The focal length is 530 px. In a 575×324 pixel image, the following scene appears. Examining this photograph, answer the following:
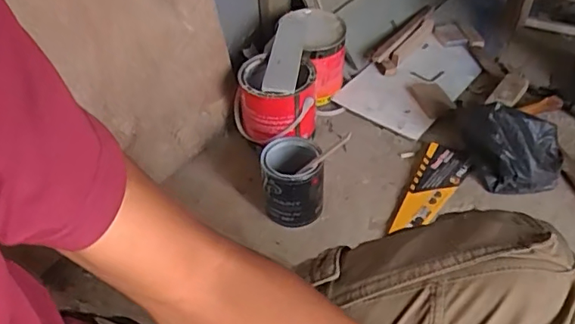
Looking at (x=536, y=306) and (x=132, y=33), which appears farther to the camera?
(x=132, y=33)

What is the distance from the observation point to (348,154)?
106.9 centimetres

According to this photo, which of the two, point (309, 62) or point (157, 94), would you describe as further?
point (309, 62)

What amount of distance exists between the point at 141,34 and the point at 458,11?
1.067 meters

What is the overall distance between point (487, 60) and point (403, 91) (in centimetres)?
22.9

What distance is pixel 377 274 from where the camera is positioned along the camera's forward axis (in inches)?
15.38

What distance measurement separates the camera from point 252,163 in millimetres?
1113

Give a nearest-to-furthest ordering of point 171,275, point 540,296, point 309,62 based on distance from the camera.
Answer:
point 171,275 < point 540,296 < point 309,62

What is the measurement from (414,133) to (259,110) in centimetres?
33.8

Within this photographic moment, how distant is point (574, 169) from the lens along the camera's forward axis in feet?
3.328

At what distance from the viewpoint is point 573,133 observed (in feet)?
3.703

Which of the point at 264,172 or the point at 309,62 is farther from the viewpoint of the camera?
the point at 309,62

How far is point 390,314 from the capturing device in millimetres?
383

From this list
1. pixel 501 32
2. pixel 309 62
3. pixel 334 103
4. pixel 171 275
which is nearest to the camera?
pixel 171 275

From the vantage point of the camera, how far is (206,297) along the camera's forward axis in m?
0.332

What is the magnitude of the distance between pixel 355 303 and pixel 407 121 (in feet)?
2.610

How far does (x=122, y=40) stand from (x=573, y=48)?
3.494 feet

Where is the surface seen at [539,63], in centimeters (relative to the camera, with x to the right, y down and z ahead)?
(61.8, -24.1, 130.7)

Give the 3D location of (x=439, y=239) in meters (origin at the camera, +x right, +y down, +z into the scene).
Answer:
(0.114, 0.058, 0.399)

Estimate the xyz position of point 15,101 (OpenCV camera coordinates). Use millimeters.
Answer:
(-127, -28, 249)

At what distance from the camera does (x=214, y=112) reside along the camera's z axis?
109.1cm

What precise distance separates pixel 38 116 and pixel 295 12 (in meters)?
0.988

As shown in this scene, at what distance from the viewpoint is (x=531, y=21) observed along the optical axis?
1389mm
